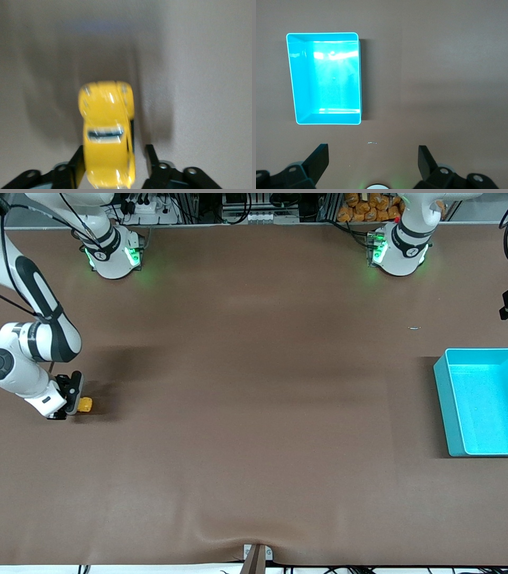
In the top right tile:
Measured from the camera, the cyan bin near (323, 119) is 23.6 inches away.
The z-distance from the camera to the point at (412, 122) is 26.1 inches.
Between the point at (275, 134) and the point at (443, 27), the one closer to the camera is the point at (443, 27).
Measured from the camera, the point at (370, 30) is 23.2 inches away.
